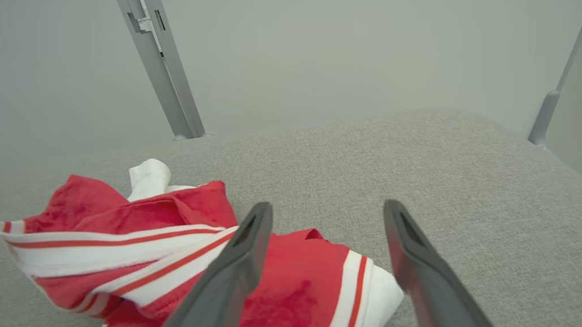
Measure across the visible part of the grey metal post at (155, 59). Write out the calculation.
Actual span ≈ 7.8 cm
Edges: (143, 64), (177, 51)
Span in the image = √((177 − 143)² + (64 − 51)²) = 36 px
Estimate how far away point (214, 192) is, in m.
0.213
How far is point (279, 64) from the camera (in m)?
0.603
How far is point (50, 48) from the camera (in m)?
0.532
